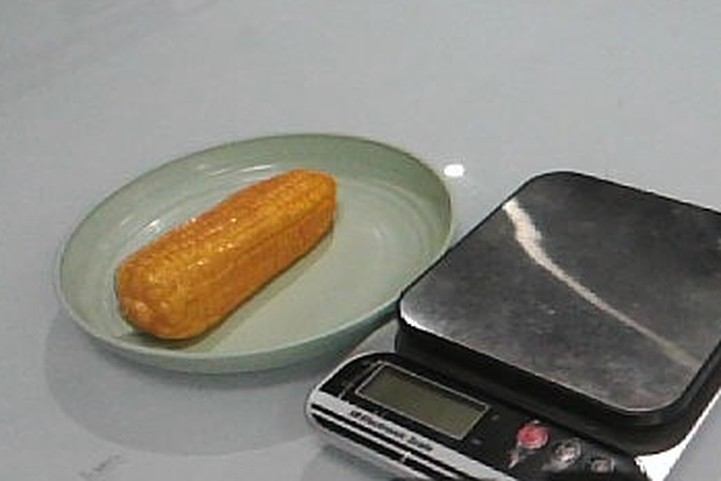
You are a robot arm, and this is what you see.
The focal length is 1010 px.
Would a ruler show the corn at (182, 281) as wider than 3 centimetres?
Yep
